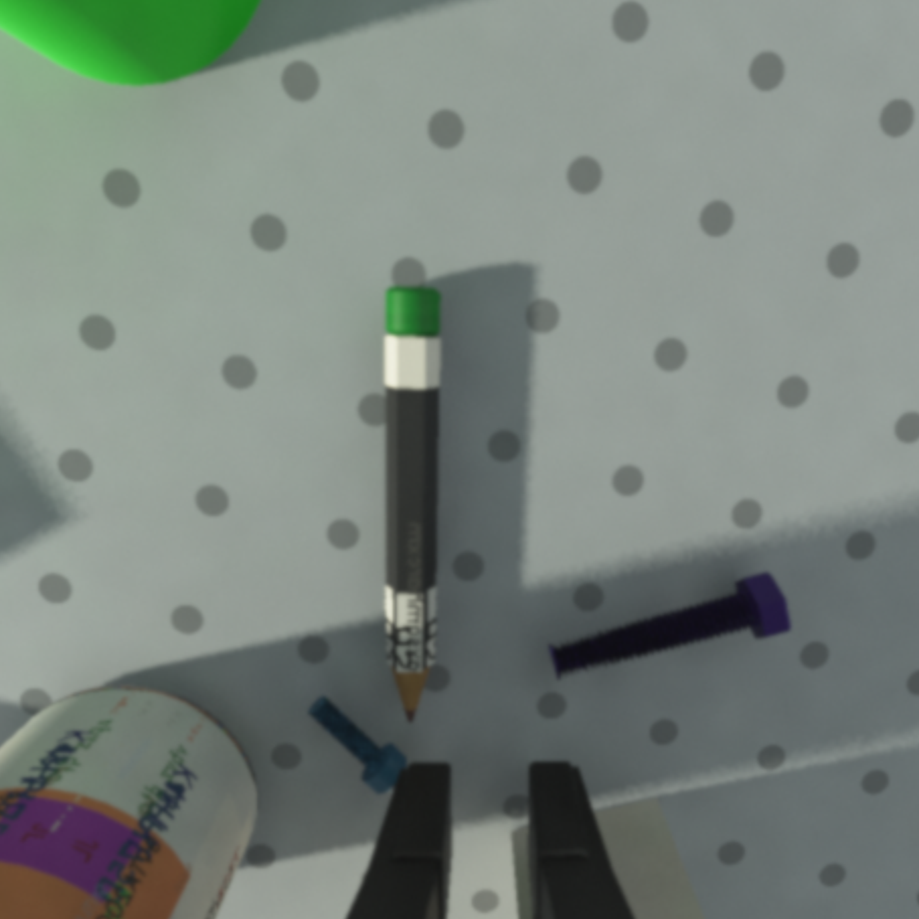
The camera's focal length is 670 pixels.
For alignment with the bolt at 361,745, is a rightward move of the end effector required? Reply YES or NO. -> NO
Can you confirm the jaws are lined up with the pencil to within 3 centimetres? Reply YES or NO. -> NO
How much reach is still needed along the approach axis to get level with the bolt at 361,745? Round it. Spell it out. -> one centimetre
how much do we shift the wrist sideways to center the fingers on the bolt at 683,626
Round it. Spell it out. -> right: four centimetres
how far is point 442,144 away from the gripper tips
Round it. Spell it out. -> thirteen centimetres
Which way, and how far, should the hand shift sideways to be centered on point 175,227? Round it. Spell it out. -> left: six centimetres
